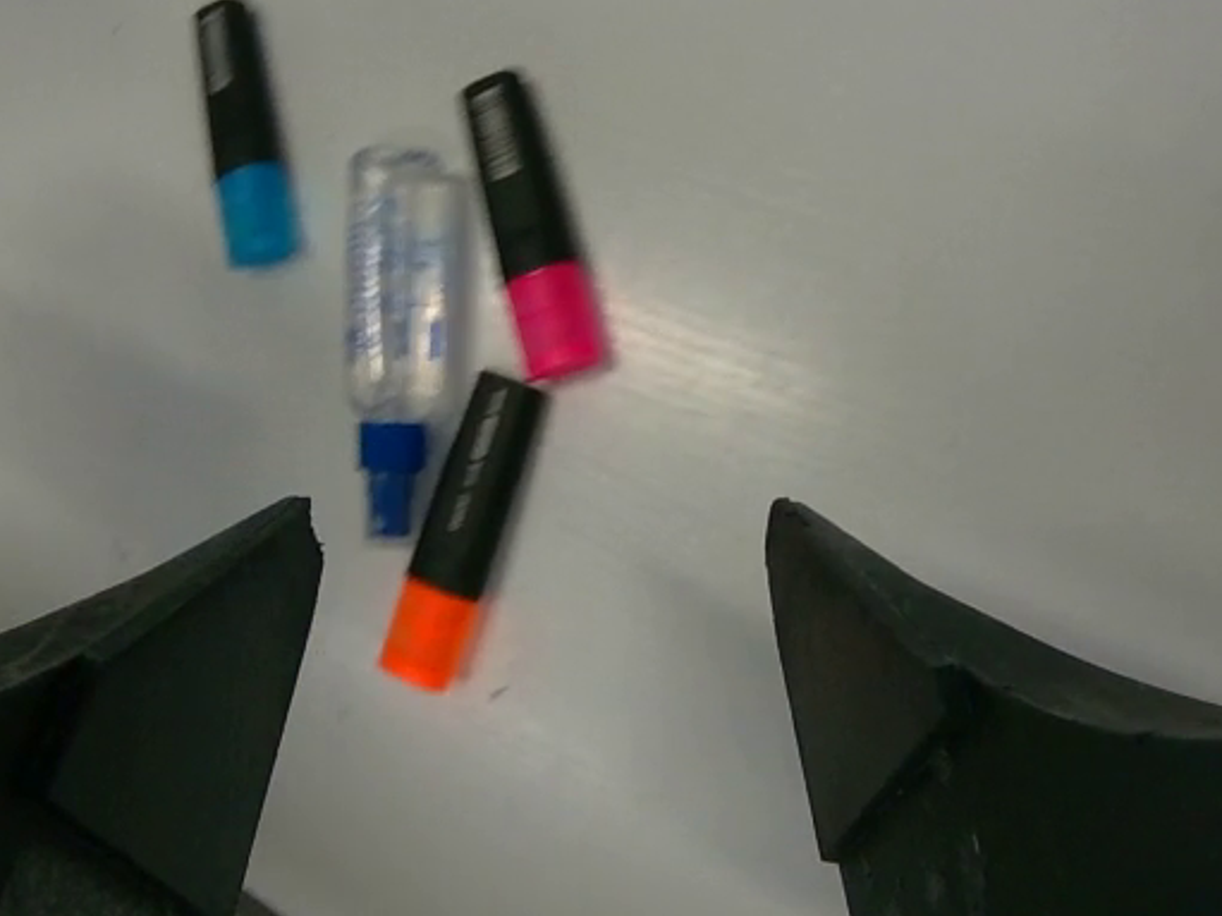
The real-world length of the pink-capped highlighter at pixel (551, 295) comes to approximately 10 centimeters.
